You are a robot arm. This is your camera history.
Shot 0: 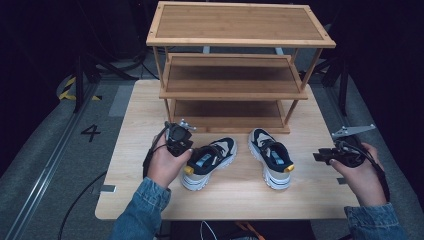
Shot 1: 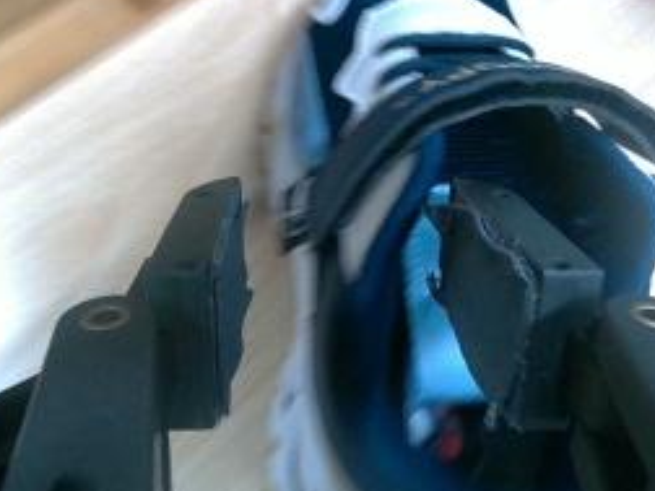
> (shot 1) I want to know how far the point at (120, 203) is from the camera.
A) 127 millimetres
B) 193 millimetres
B)
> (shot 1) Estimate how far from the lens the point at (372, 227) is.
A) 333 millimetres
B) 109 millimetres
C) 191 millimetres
B)
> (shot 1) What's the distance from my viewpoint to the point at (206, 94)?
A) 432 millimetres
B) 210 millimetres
B)
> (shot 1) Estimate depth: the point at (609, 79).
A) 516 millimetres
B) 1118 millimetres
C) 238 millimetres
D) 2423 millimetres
C)
